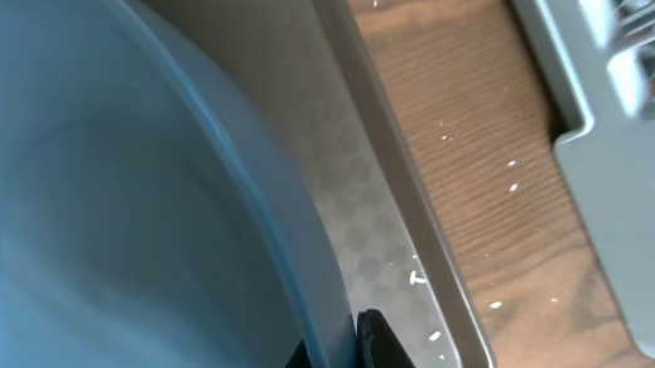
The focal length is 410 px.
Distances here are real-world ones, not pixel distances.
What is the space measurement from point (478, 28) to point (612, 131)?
4.10 inches

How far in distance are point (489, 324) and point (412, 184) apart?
0.326 ft

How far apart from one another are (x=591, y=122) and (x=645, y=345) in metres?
0.16

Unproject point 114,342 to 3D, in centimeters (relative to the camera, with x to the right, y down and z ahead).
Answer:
(-7.0, 5.2, 13.5)

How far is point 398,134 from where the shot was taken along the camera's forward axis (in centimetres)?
24.2

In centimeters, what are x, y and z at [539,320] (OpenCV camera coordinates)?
(13.5, 8.7, 25.4)

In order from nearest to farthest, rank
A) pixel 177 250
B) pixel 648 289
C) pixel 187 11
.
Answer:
pixel 177 250, pixel 187 11, pixel 648 289

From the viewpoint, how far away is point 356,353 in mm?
73

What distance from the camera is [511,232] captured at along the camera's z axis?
0.26m

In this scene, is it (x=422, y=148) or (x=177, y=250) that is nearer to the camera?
(x=177, y=250)

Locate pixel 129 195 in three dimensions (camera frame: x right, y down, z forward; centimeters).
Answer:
(-6.0, 0.4, 12.7)

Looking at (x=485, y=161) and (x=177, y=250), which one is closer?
(x=177, y=250)

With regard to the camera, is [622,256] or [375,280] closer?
[375,280]

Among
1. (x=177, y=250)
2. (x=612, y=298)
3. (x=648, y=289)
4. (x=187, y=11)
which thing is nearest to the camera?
(x=177, y=250)

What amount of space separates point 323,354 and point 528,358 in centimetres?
23.9

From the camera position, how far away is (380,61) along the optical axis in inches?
9.71

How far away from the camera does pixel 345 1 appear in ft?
0.81

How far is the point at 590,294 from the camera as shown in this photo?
265 mm

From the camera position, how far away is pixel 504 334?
9.75 inches

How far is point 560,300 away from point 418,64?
17.8 cm

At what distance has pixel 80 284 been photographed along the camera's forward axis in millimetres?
137

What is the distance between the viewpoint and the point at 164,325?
13.1 cm

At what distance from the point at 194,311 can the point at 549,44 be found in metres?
0.25
